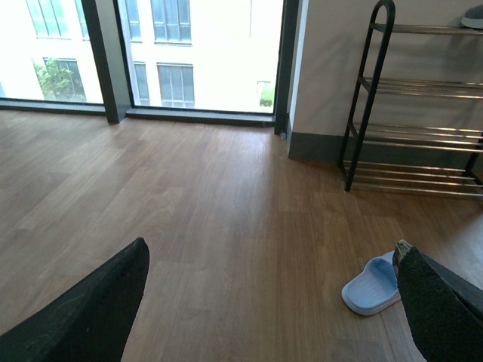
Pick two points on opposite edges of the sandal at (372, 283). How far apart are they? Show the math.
True size ≈ 9.3 cm
Opposite edges: (364, 269), (386, 307)
Apparent size = √((386 − 364)² + (307 − 269)²) = 44 px
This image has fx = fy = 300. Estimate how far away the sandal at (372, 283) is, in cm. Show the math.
Depth = focal length × true size / apparent size = 300 × 9.3 / 44 = 63.4 cm
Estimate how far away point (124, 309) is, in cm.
8.3
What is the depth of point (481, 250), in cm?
81.2
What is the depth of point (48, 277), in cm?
72.1
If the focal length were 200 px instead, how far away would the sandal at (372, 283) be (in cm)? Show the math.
Depth = focal length × true size / apparent size = 200 × 9.3 / 44 = 42.3 cm
